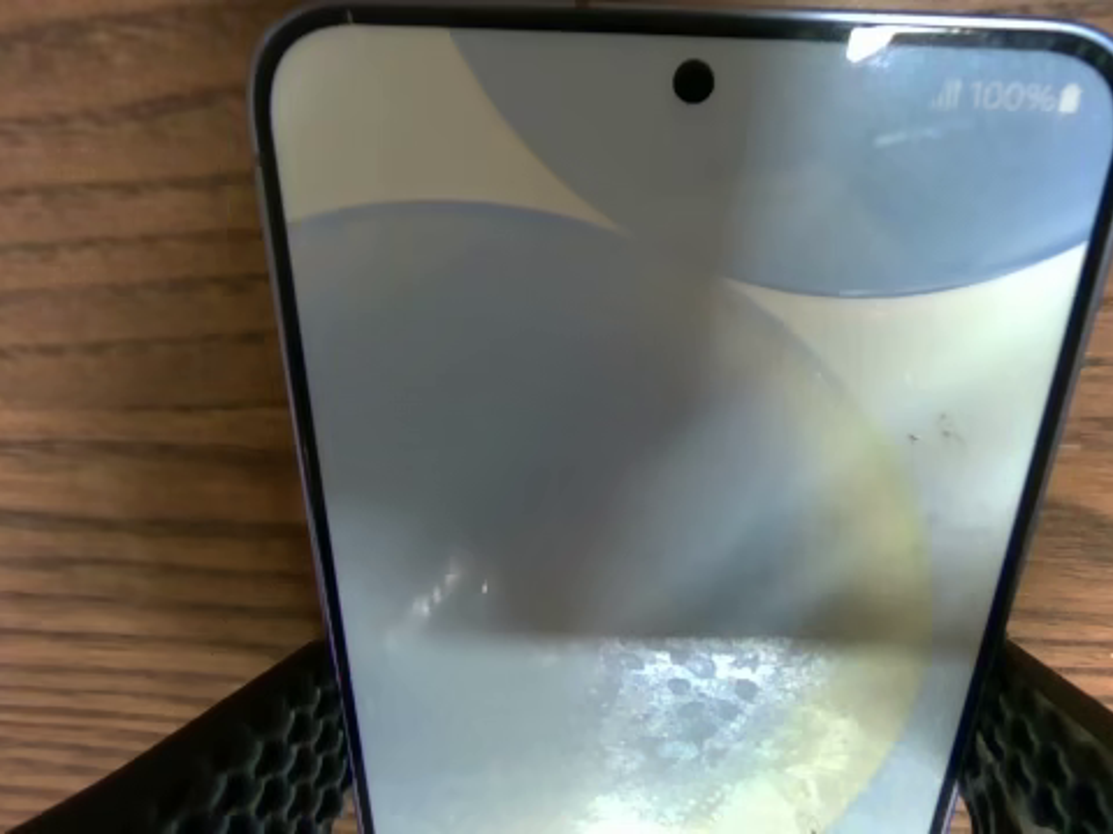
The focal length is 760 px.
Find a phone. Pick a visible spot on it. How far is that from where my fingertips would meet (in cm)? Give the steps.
Where the fingertips would meet: pixel (629, 684), depth ≈ 9.5 cm
Phone: pixel (689, 246), depth ≈ 6.4 cm
Forward = object depth - fingertip depth = 6.4 - 9.5 = -3.1 cm
Right of the fingertips ≈ 0.5 cm
Down from the fingertips ≈ -4.8 cm
Distance = √(forward² + right² + down²) = √((-3.1)² + 0.5² + (-4.8)²) = 5.7 cm
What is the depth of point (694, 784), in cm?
9.0
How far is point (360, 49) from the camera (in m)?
0.059
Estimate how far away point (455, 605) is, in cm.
8.0
